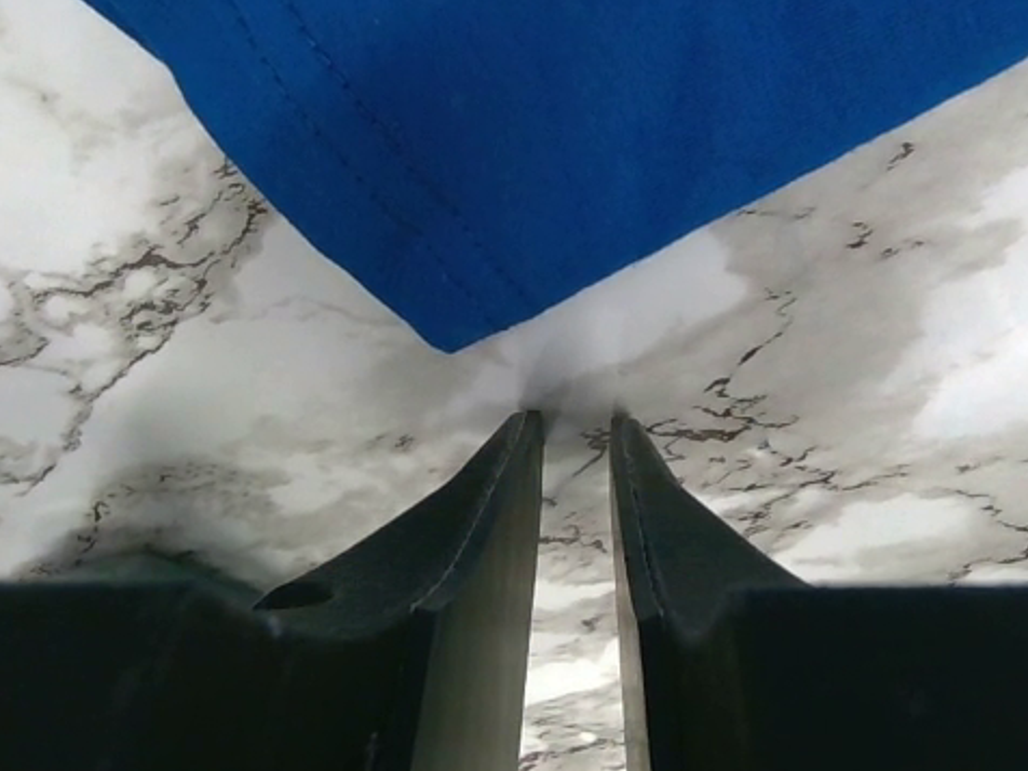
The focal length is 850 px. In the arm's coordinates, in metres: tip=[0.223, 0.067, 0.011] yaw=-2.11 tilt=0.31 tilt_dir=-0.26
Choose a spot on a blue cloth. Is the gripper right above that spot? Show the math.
Blue cloth: at (502, 39)
Spot straight below the gripper: (571, 428)
Error right in the picture ~ -0.007 m
Error up in the picture ~ 0.069 m
Picture right, in the arm's axes = (cos(yaw), sin(yaw)) = (cos(-2.11), sin(-2.11)) = (-0.513, -0.858)
Picture up, in the arm's axes = (-sin(yaw), cos(yaw)) = (0.858, -0.513)
Move = error right * picture right + error up * picture up = -0.007 * (-0.513, -0.858) + 0.069 * (0.858, -0.513) = (0.063, -0.029) m
New position = tip + move = (0.223, 0.067) + (0.063, -0.029) = (0.286, 0.038) m
Distance to move = sqrt(0.063**2 + (-0.029)**2) = 0.069 m
Lined up (within 0.02 m)? 0.069 >= 0.02, so no
